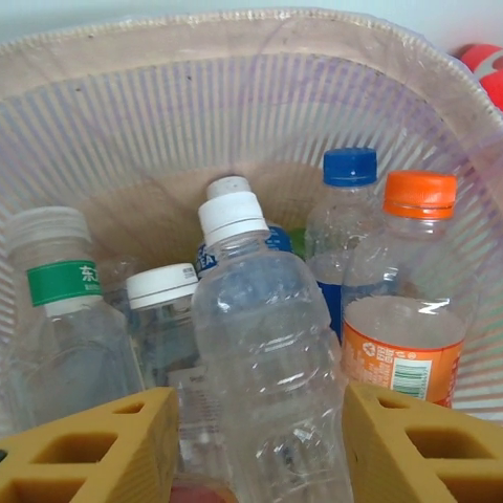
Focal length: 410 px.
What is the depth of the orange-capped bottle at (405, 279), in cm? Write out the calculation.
Actual span ≈ 6.0 cm
Endpoints: (348, 264), (477, 298)
Span in pixels = √((477 − 348)² + (298 − 264)²) = 133 px
Depth = focal length × actual span ÷ span in pixels = 410 × 6.0 ÷ 133 = 18.5 cm
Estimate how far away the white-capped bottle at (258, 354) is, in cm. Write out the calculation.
Actual span ≈ 5.9 cm
Endpoints: (207, 367), (335, 336)
Span in pixels = √((335 − 207)² + (367 − 336)²) = 132 px
Depth = focal length × actual span ÷ span in pixels = 410 × 5.9 ÷ 132 = 18.3 cm
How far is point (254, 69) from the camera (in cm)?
20.5
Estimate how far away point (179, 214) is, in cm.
29.8
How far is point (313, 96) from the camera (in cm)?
22.2
